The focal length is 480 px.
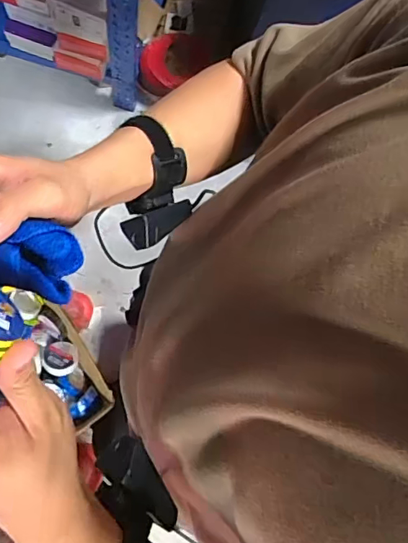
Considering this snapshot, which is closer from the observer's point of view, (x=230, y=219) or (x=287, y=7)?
(x=230, y=219)

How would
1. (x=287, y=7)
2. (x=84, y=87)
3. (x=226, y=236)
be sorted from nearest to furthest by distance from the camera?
1. (x=226, y=236)
2. (x=287, y=7)
3. (x=84, y=87)

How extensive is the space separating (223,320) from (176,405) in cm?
8.0

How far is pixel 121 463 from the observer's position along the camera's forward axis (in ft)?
1.159

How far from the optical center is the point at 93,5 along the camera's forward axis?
114.6 centimetres

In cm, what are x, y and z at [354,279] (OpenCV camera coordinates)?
(7.1, 0.1, 25.2)

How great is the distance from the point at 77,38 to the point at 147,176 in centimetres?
109.3

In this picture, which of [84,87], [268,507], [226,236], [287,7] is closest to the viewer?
[268,507]

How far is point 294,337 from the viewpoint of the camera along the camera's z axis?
0.916 ft

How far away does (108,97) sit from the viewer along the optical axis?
1.668 meters

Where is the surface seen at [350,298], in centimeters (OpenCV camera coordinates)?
(6.8, 1.0, 25.2)

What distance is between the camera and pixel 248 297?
326 mm

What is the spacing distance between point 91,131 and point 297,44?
1447 millimetres

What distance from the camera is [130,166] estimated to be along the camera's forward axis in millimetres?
371

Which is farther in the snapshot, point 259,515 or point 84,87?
point 84,87

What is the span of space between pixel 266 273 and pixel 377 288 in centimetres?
8.2

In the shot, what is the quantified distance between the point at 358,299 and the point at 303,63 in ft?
0.682

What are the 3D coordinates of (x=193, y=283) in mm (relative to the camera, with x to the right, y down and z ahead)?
(-11, 7, 419)

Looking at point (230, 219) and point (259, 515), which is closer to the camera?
point (259, 515)

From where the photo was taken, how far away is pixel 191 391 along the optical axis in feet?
1.190

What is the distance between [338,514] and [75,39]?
135.8 cm

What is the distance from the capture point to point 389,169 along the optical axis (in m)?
0.250

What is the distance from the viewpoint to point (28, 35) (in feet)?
4.502
